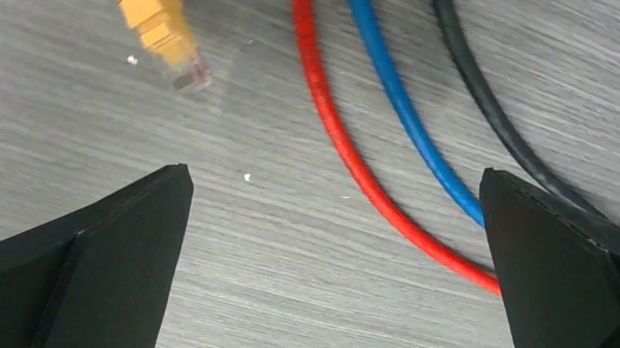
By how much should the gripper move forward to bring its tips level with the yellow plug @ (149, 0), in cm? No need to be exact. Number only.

3

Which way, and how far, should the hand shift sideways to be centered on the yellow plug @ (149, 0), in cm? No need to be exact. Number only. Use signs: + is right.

-5

